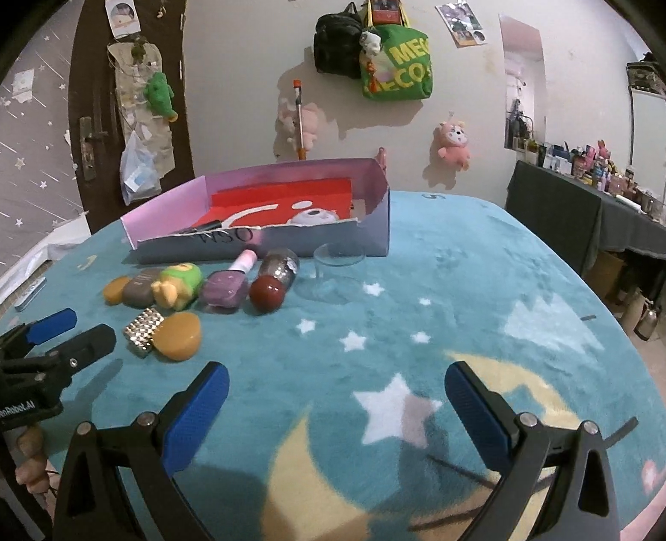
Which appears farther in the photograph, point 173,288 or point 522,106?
point 522,106

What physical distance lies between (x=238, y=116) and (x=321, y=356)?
142.0 centimetres

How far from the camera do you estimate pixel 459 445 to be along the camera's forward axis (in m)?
0.090

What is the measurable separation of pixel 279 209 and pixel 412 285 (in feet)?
0.875

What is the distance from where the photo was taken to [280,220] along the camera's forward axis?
13.90 inches

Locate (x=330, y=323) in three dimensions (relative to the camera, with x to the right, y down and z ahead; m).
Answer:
(-0.002, 0.035, 0.171)

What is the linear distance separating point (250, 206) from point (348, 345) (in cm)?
33.9

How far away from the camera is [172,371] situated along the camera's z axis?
136mm

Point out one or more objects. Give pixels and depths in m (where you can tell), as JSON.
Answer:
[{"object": "dark red cap", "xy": [270, 288], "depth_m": 0.178}, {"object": "red floor", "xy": [282, 197], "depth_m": 0.426}, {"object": "clear glass disc", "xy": [338, 258]}, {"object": "silver studded cylinder", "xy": [142, 329], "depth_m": 0.143}, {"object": "purple nail polish bottle", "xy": [226, 288], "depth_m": 0.185}]

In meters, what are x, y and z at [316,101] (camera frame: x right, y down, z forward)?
(-0.083, -0.835, 1.098)

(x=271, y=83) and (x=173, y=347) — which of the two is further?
(x=271, y=83)

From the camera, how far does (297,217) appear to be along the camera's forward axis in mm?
286

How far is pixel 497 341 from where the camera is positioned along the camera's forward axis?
0.141 m

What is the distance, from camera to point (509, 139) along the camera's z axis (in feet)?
3.472

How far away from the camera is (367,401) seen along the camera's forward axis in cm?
11.8

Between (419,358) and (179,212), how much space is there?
39.6 cm

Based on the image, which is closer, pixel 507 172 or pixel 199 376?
pixel 199 376

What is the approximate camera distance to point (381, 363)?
0.456 ft
